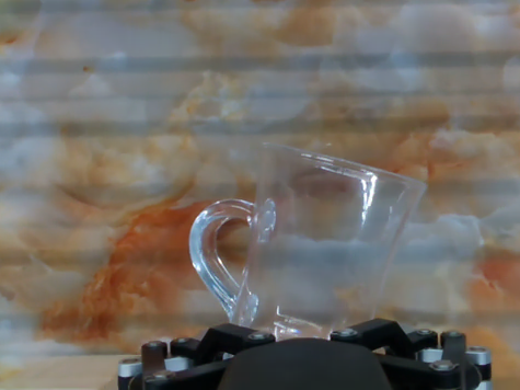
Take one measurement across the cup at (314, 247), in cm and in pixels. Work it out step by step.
Physical span ~ 12.0 cm
Endpoints: (202, 212), (387, 271)
Apparent span = sqrt((387 - 202)**2 + (271 - 212)**2) = 194 px
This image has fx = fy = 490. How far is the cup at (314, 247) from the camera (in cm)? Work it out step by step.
Depth = focal length * physical span / apparent span = 490 * 12.0 / 194 = 30.3 cm
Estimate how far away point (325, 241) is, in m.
0.306
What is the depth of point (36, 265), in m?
0.311
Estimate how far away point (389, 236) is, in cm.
30.5
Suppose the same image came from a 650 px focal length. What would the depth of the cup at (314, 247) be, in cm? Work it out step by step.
Depth = focal length * physical span / apparent span = 650 * 12.0 / 194 = 40.2 cm
